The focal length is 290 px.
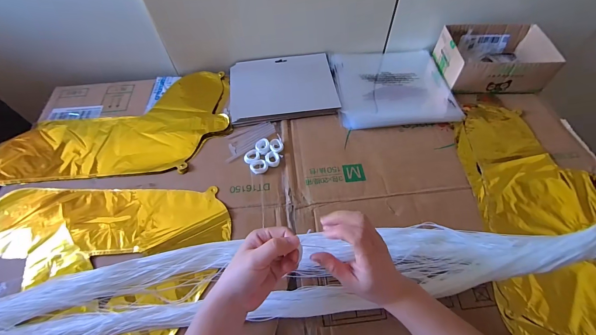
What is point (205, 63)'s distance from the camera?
646mm

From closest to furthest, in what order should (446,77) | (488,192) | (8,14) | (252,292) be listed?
(252,292)
(488,192)
(446,77)
(8,14)

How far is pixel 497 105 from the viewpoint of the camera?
0.551 m

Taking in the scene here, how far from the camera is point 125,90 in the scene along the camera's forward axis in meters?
0.604

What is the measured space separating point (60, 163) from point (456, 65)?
741 mm

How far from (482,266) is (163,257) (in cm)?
42.8

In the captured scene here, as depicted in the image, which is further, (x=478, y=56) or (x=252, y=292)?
(x=478, y=56)

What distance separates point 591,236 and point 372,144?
0.322 meters

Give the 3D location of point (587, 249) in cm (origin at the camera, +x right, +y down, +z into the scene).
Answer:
(38.9, 11.0, 38.5)

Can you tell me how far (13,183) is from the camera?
19.00 inches

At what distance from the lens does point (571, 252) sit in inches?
15.08

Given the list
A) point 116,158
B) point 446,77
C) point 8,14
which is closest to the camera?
point 116,158

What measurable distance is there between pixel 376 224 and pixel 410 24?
0.437m

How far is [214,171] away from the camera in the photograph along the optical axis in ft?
1.579

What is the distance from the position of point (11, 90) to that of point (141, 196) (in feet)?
1.928

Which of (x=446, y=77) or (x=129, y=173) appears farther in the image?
(x=446, y=77)

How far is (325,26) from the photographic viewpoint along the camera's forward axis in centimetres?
65.8

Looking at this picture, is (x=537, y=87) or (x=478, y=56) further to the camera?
(x=478, y=56)

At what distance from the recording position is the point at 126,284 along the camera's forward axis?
38.3 centimetres

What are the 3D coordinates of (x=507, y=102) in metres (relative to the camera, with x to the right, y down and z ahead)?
(0.410, -0.127, 0.561)

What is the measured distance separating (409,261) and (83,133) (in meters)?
0.601

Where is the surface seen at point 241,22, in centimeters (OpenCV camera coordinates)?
(-12.7, -32.3, 63.9)

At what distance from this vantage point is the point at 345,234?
0.924 ft
